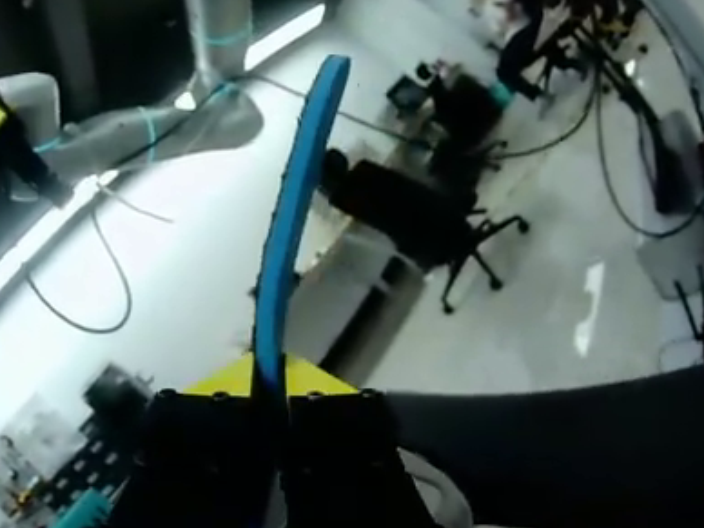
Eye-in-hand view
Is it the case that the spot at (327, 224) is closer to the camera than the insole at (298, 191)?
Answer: no
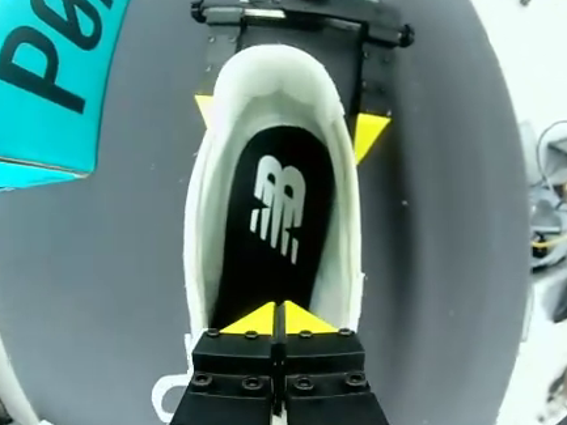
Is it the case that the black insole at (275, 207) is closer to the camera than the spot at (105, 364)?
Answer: yes
